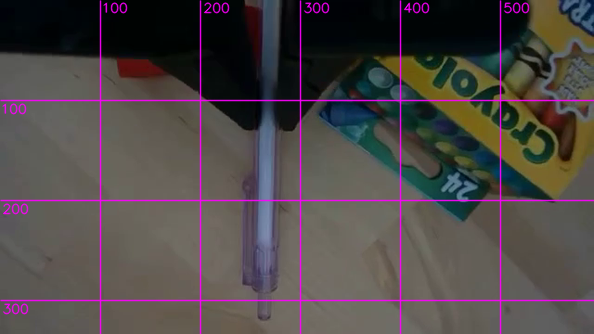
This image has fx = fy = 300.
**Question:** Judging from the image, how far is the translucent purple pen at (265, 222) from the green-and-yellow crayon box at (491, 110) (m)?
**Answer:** 0.081 m

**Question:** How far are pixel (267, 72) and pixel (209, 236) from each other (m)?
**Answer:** 0.065 m

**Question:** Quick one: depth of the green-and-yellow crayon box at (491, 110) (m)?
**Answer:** 0.086 m

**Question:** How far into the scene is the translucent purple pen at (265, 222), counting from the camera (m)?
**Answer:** 0.111 m

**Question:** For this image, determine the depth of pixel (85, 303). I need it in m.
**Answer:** 0.120 m

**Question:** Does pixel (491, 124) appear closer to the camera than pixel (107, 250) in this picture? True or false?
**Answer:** true

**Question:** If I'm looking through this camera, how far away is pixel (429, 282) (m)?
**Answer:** 0.116 m

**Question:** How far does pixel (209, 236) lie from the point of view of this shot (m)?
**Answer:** 0.115 m

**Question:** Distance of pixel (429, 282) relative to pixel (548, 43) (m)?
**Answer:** 0.089 m

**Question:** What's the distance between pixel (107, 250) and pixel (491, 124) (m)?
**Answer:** 0.141 m

